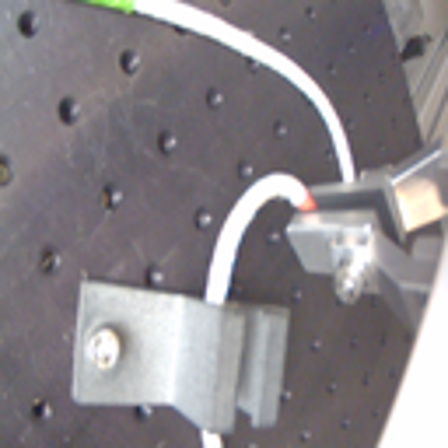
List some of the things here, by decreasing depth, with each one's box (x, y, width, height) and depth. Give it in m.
- gray metal bracket: [74, 284, 216, 150]; 0.107 m
- silver screw: [88, 329, 31, 42]; 0.100 m

